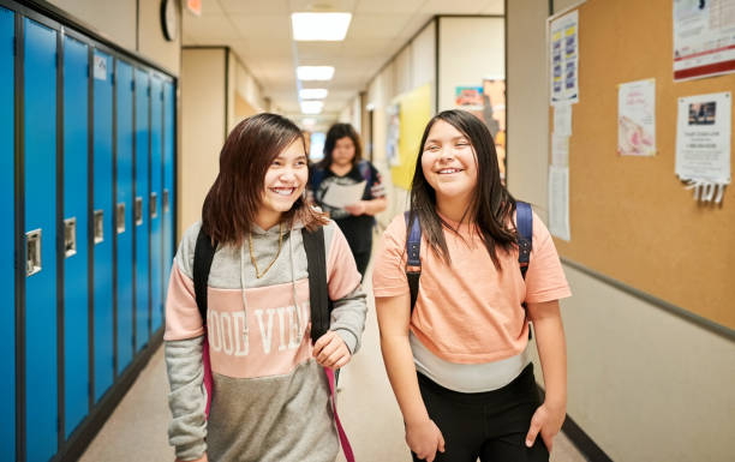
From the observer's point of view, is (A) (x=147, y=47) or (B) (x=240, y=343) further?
(A) (x=147, y=47)

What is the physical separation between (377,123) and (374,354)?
7.90 m

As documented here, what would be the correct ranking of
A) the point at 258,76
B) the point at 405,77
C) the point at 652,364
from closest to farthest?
the point at 652,364 < the point at 405,77 < the point at 258,76

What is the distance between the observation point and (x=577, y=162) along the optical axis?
2.56 metres

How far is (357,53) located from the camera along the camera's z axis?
8531 mm

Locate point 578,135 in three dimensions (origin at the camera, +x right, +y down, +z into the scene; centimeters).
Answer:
(92, -42, 254)

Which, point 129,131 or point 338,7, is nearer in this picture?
point 129,131

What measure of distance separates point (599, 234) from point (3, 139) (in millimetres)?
2216

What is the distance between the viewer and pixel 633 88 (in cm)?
209

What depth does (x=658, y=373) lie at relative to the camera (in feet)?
6.55

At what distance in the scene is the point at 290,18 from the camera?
613cm

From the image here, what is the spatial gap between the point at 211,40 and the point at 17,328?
231 inches

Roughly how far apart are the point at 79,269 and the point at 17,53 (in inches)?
39.7

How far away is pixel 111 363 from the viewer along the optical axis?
3047mm

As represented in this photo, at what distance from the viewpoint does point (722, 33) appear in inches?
62.9

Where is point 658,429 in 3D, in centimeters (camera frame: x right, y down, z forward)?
(101, 69, 201)

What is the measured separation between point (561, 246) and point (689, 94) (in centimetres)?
111

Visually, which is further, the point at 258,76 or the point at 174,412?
the point at 258,76

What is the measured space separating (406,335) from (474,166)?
43 centimetres

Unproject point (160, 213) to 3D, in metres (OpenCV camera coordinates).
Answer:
(-1.46, -0.13, 4.07)

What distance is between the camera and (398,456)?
258cm

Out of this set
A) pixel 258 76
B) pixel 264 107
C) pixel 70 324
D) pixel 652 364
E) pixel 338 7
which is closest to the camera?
pixel 652 364

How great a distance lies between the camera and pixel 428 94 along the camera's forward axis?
6340 millimetres
